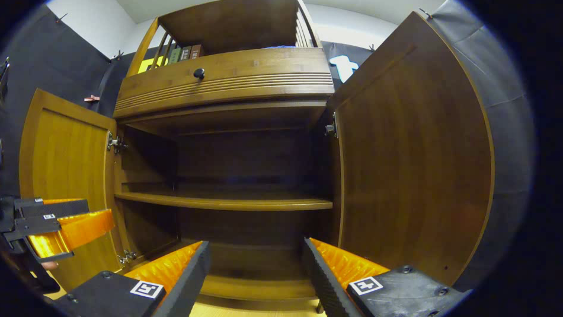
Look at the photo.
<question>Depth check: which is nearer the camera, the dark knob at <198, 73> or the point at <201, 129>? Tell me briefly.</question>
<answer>I'd say the dark knob at <198, 73>.</answer>
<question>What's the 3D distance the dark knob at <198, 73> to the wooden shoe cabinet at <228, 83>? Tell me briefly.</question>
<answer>My estimate is 7.2 cm.</answer>
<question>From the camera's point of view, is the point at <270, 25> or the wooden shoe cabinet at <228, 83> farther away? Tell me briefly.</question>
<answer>The point at <270, 25>.</answer>
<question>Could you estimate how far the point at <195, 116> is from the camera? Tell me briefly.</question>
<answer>Close to 39.0 cm.</answer>
